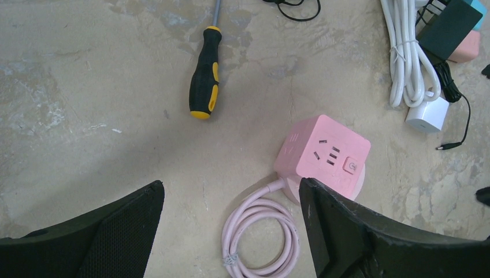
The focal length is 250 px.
Were the photo reflected across its horizontal midline, where would the plug at x=323, y=152 end up, left or right?
Answer:
Right.
Discarding the one that sits lower in the picture, which of the screwdriver at x=203, y=94 or the plug at x=323, y=152 is kept?
Answer:
The screwdriver.
In a mirror-image copy of this picture, where would the screwdriver at x=203, y=94 be relative to the plug at x=323, y=152: left or right?
Answer:
Right.
